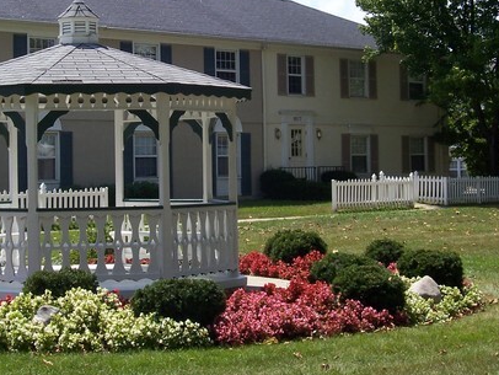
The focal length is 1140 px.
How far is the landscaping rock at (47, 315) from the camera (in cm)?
1115.6
